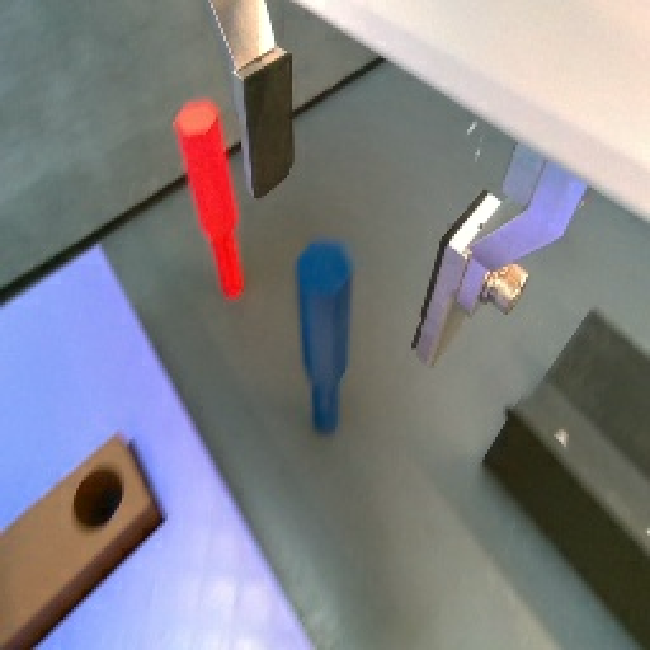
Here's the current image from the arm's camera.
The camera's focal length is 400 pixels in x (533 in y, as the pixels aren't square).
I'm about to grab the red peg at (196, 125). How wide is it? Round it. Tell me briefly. Around 2cm, I'd say.
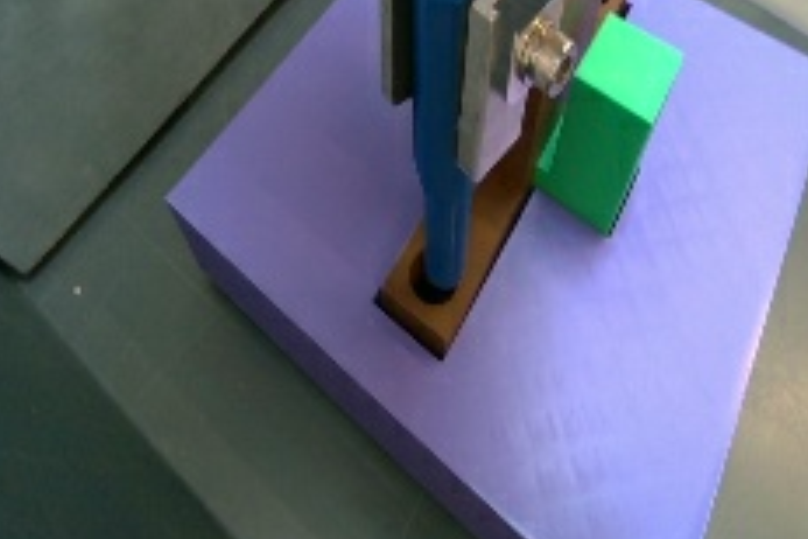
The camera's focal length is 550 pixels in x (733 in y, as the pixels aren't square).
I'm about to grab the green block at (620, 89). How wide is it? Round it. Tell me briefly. Around 3cm, I'd say.
